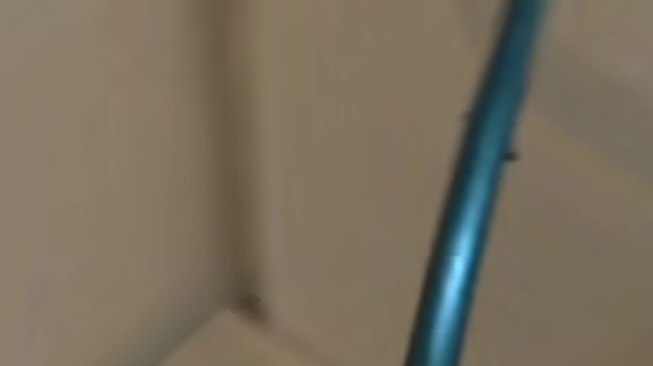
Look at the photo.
pixel <386, 269> observed depth (centimeters): 61.9
viewer distance to pixel <245, 27> (centimeters): 59.3
pixel <608, 137> camera depth (centimeters): 42.9
